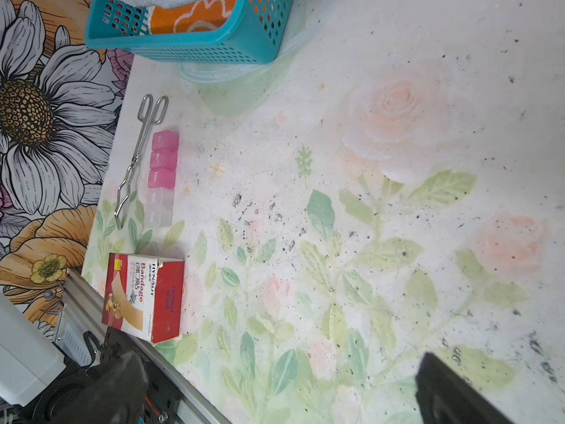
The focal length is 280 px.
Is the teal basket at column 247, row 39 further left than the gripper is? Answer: yes
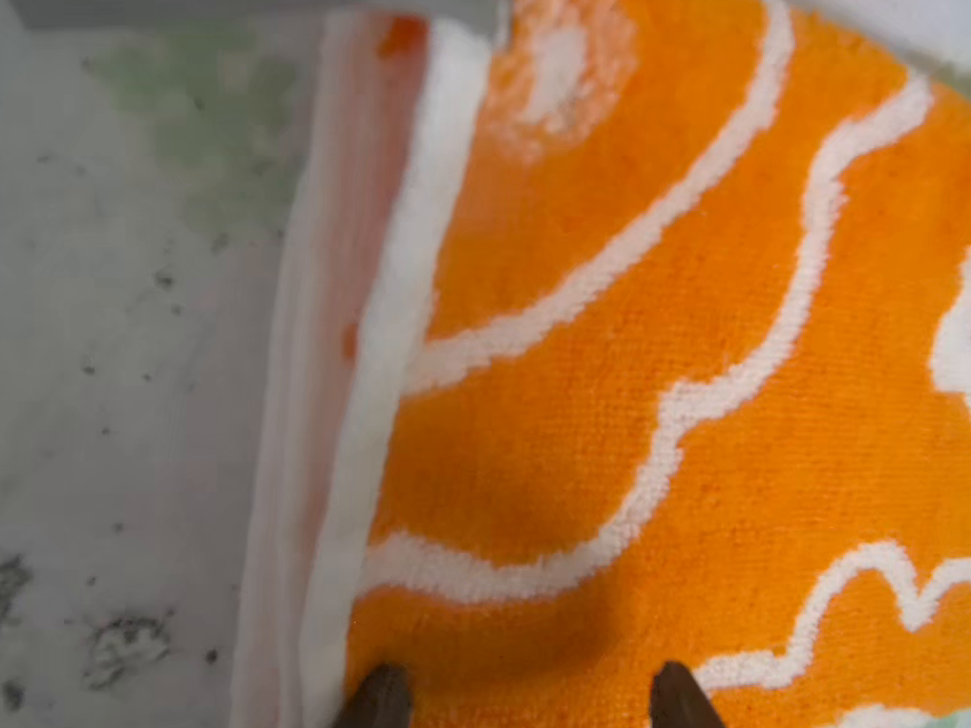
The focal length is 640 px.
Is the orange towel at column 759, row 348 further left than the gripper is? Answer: no
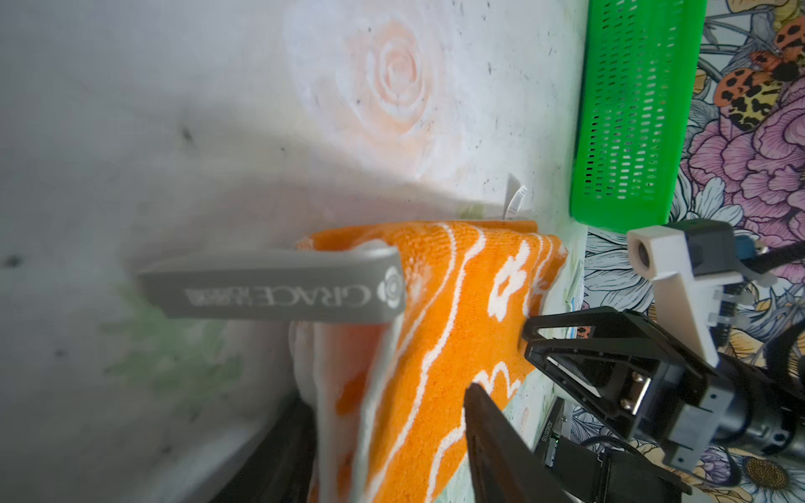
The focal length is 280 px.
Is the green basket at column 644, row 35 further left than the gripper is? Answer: no
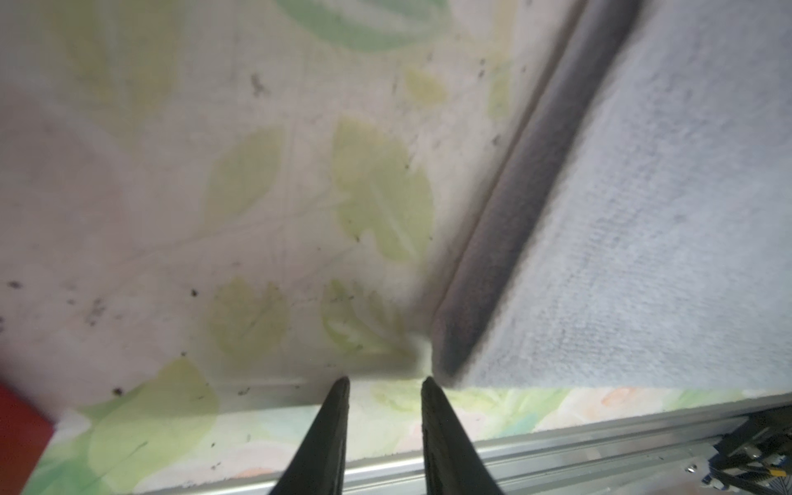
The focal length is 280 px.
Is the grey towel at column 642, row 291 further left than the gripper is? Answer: no
